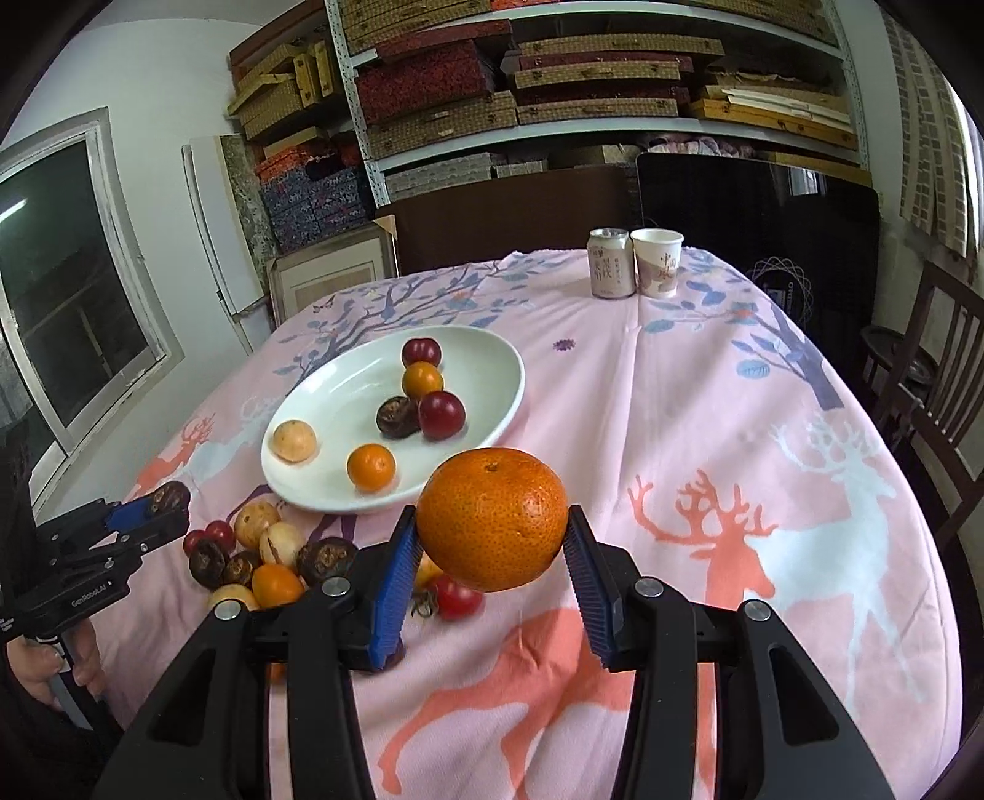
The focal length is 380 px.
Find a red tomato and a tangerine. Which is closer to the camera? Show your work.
Red tomato: at (459, 601), depth ≈ 18.2 cm
Tangerine: at (493, 506), depth ≈ 9.8 cm
Compare the depths: 9.8 < 18.2
Answer: tangerine
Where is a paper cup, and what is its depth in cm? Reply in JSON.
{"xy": [657, 248], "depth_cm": 41.3}
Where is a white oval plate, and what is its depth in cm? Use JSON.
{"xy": [339, 398], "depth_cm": 39.1}
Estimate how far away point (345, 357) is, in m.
0.415
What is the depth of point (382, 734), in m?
0.134
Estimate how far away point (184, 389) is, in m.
1.074
